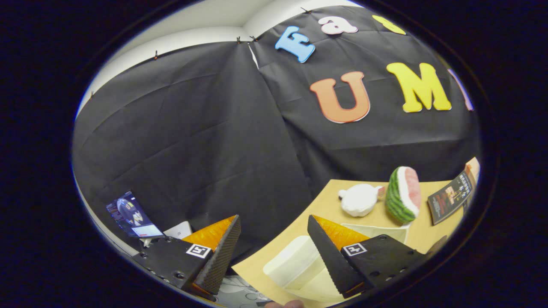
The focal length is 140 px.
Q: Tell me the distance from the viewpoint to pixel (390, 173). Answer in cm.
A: around 57.9 centimetres
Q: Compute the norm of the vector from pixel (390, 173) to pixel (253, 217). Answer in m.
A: around 0.939 metres
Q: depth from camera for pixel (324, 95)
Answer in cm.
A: around 70.4 centimetres
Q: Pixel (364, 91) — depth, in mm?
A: around 535 millimetres
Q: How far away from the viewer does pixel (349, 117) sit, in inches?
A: around 25.9 inches
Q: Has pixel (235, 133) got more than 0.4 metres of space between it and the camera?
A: yes
